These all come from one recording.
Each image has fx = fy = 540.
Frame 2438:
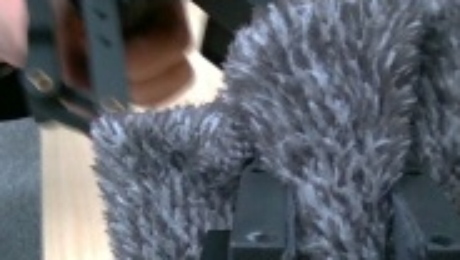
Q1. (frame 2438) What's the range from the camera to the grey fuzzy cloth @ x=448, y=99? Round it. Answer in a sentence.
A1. The distance from the camera to the grey fuzzy cloth @ x=448, y=99 is 9 cm.

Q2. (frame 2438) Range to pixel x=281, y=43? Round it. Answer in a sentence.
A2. The depth at pixel x=281, y=43 is 9 cm.

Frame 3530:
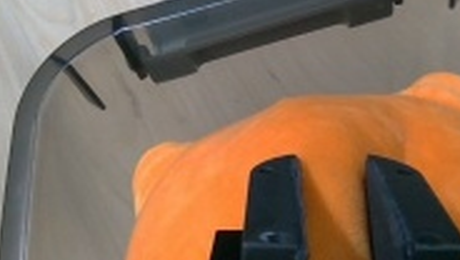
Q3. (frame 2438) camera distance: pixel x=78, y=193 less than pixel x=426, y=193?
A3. Nope.

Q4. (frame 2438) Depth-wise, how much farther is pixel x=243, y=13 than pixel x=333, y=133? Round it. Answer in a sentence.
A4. The camera's distance to pixel x=243, y=13 is greater than its distance to pixel x=333, y=133 by 11 cm.

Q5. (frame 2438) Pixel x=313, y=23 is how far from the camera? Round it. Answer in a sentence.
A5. The camera sees pixel x=313, y=23 at a depth of 8 cm.

